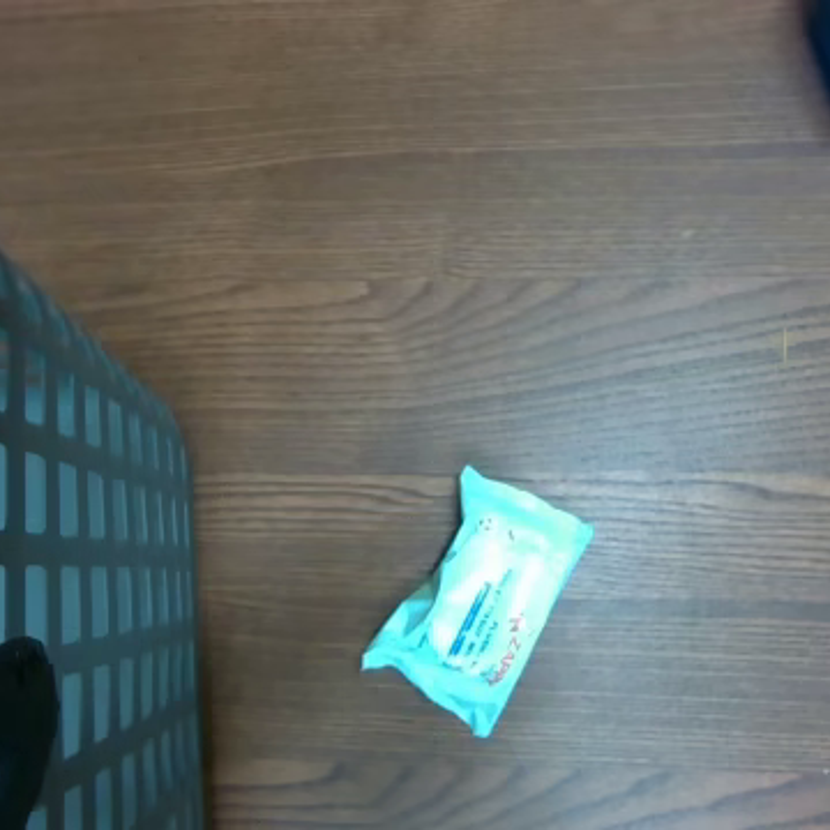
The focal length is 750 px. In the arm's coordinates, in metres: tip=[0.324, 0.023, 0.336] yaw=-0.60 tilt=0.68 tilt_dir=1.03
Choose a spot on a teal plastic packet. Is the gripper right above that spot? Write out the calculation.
Teal plastic packet: pixel (457, 637)
Spot straight below the gripper: (460, 609)
Error right in the picture ≈ -0.002 m
Error up in the picture ≈ -0.015 m
Picture right, in the arm's axes = (cos(yaw), sin(yaw)) = (cos(-0.60), sin(-0.60)) = (0.825, -0.565)
Picture up, in the arm's axes = (-sin(yaw), cos(yaw)) = (0.565, 0.825)
Move = error right * picture right + error up * picture up = -0.002 * (0.825, -0.565) + (-0.015) * (0.565, 0.825) = (-0.010, -0.011) m
Goal = tip + move = (0.324, 0.023) + (-0.010, -0.011) = (0.314, 0.012) m
Length of the move = sqrt((-0.010)^2 + (-0.011)^2) = 0.015 m
Lined up (within 0.02 m)? 0.015 < 0.02, so yes
